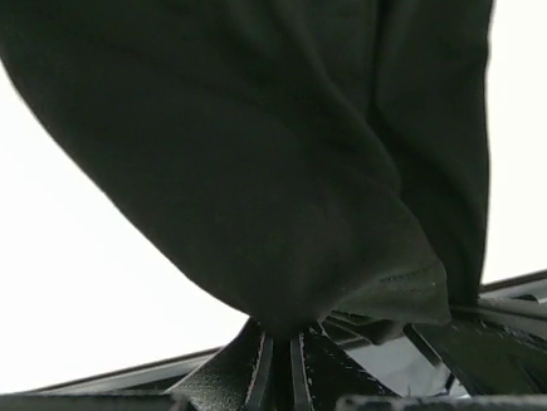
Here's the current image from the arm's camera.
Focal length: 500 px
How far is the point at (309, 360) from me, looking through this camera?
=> 9.0 cm
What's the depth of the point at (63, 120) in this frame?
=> 15.9 cm
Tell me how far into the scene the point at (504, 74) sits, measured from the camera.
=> 21.4 cm
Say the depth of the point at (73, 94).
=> 15.6 cm
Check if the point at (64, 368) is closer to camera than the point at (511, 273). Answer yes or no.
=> yes
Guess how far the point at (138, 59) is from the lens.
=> 16.1 cm
